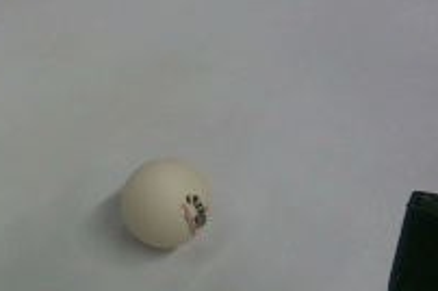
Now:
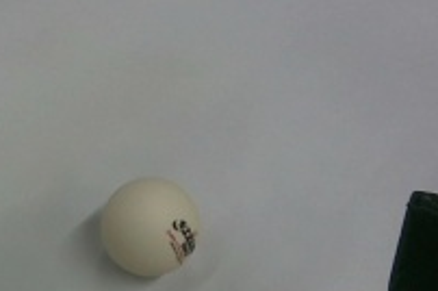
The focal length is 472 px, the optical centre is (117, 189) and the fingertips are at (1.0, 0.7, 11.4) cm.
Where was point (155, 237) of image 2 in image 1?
[170, 210]
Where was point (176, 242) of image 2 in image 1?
[189, 214]
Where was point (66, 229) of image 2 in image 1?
[83, 211]
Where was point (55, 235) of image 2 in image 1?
[71, 219]
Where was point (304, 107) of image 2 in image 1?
[307, 105]
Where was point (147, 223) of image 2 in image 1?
[163, 196]
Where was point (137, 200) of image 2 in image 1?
[154, 176]
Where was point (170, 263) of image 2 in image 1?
[184, 235]
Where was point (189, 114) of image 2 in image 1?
[199, 107]
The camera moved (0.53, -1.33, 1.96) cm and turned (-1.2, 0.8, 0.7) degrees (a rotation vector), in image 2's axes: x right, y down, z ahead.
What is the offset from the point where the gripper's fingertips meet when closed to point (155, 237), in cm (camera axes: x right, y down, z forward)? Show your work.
Match in image 1: (170, 210)
Lens distortion: small
With the camera's turn undone = (170, 210) rotated by (1.2, -0.8, -0.7) degrees = (163, 199)
Shift in y = 199 − 237 = -38 px
Pixels from centre = 199 − 189 = 10 px
Depth = (focal length × move down − pixels from centre × move ahead) ÷ shift = (472 × (-1.33) − 10 × 1.96) ÷ (-38) = (-627.76 − 19.6) ÷ (-38) = -647.36 ÷ (-38) = 17.0 cm
Right of the camera = (x − centre x) × depth ÷ focal length = (155 − 117) × 17.0 ÷ 472 = 1.4 cm
Down from the camera = (y − centre y) × depth ÷ focal length = (237 − 189) × 17.0 ÷ 472 = 1.7 cm
From the fingertips = (right, down, depth) − fingertips = (1.4, 1.7, 17.0) − (1.0, 0.7, 11.4) = (0.4, 1.0, 5.6) cm
If I closed now, would that point be between the fingertips? no
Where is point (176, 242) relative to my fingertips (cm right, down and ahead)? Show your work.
Match in image 1: (189, 214)
Lens distortion: small
With the camera's turn undone = (189, 214) rotated by (1.2, -0.8, -0.7) degrees = (182, 203)
Shift in y = 203 − 242 = -39 px
Pixels from centre = 203 − 189 = 14 px
Depth = (focal length × move down − pixels from centre × move ahead) ÷ shift = (472 × (-1.33) − 14 × 1.96) ÷ (-39) = (-627.76 − 27.44) ÷ (-39) = -655.2 ÷ (-39) = 16.8 cm
Right of the camera = (x − centre x) × depth ÷ focal length = (176 − 117) × 16.8 ÷ 472 = 2.1 cm
Down from the camera = (y − centre y) × depth ÷ focal length = (242 − 189) × 16.8 ÷ 472 = 1.9 cm
From the fingertips = (right, down, depth) − fingertips = (2.1, 1.9, 16.8) − (1.0, 0.7, 11.4) = (1.1, 1.2, 5.4) cm
If I closed now, would that point be between the fingertips? no
